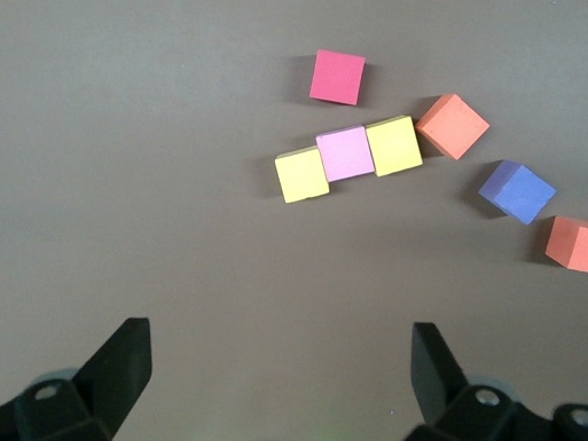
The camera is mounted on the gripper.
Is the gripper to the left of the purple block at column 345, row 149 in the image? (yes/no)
yes
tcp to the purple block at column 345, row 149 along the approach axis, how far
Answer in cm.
approx. 41.4 cm
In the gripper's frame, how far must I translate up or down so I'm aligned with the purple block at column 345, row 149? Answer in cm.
6.3 cm up
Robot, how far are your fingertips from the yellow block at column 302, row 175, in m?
approx. 0.415 m
